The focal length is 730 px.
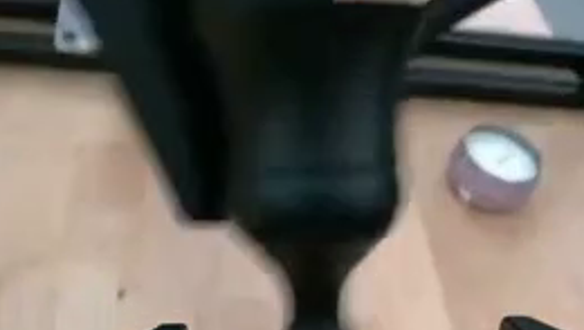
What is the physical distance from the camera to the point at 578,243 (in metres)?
0.51

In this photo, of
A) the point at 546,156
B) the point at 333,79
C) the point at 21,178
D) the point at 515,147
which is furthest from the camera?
the point at 546,156

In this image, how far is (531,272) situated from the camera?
1.592 ft

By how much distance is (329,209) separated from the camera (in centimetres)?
8.9

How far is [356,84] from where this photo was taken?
8.8 cm

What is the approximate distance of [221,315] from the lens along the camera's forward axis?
0.41 m

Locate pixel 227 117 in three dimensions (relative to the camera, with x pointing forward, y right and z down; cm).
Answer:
(9.0, -0.8, -0.6)

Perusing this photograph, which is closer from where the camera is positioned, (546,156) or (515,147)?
(515,147)

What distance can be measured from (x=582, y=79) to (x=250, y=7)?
0.60 meters

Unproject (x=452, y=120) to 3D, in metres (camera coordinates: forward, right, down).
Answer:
(0.579, 0.125, -0.034)

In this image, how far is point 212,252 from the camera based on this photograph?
0.44 metres

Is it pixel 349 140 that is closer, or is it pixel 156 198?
pixel 349 140

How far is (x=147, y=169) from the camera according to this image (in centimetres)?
47.9

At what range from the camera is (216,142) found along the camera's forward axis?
9.2cm

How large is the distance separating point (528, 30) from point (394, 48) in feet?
2.05

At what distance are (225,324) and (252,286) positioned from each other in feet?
0.11

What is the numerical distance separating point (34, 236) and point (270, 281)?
14.3 centimetres

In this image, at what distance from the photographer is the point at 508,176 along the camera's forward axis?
500mm

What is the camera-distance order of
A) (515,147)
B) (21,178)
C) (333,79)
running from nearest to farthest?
(333,79) < (21,178) < (515,147)

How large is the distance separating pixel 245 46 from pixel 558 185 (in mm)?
509

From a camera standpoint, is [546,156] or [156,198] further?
[546,156]

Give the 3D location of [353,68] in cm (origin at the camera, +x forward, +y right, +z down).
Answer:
(8.8, 0.7, -1.1)
